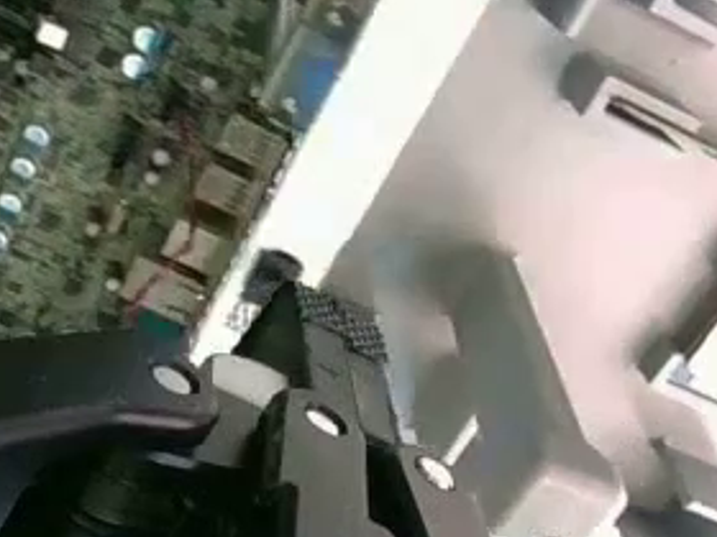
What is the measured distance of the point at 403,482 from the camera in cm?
12.5

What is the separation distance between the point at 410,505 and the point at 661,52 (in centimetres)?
26.9

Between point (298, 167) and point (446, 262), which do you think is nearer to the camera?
point (298, 167)

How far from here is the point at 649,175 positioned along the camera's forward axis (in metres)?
0.37

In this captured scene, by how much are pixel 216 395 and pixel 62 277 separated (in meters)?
0.26

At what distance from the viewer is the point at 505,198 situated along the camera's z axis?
37.2 cm

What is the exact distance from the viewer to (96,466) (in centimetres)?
10.5

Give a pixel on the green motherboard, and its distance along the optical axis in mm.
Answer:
(101, 98), 337 mm

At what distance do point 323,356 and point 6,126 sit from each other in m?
0.23

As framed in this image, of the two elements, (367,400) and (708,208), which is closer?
(367,400)

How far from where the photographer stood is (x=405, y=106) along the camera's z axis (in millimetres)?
187

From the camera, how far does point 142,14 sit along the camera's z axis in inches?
12.84

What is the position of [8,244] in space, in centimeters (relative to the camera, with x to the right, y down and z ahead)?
(-12.3, -0.9, 35.1)

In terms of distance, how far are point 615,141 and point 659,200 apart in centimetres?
2.8

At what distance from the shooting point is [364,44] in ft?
0.60

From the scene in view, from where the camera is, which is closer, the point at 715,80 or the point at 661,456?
the point at 715,80

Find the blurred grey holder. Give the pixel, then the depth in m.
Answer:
(531, 407), 0.283 m

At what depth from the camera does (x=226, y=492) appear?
0.11m

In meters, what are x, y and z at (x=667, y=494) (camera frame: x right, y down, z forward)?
(0.128, 0.095, 0.431)
